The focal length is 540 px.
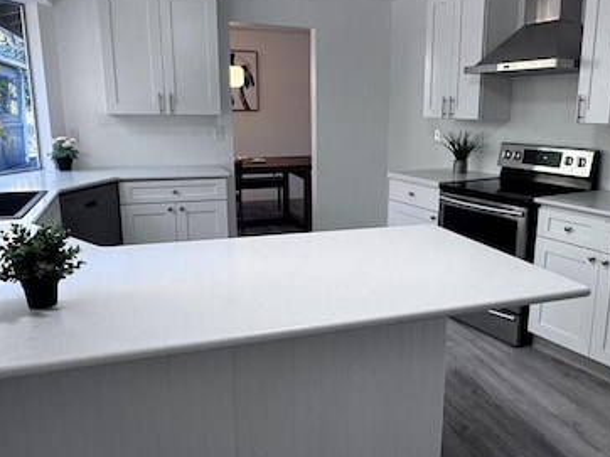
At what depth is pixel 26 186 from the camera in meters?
3.41

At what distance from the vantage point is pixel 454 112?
13.4 feet

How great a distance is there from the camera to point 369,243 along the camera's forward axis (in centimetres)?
201

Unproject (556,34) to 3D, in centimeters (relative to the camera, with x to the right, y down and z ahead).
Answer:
(150, -115, 304)

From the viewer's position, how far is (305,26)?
4954mm

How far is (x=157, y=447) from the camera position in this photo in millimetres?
1530

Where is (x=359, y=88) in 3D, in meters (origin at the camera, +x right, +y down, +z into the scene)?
(0.55, -1.36, 5.21)

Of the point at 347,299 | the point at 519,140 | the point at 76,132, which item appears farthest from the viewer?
the point at 76,132

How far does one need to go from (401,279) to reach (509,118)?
279 cm

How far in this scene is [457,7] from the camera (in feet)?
12.8

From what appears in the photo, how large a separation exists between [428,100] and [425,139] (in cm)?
64

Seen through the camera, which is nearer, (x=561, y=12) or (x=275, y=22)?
(x=561, y=12)

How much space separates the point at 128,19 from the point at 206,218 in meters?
1.57

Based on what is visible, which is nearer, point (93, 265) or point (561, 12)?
point (93, 265)

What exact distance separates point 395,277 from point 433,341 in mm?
275

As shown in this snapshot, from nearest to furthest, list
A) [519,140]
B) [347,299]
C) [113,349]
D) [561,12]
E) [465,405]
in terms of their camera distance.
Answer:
[113,349] → [347,299] → [465,405] → [561,12] → [519,140]

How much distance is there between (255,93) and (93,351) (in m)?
6.79

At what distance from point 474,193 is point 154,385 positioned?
2483 mm

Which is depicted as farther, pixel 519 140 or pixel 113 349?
pixel 519 140

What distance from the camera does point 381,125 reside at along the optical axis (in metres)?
5.34

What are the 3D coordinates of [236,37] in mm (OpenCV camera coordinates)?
(-889, -2578, 7432)

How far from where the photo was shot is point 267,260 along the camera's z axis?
182 cm

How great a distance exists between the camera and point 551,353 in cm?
306
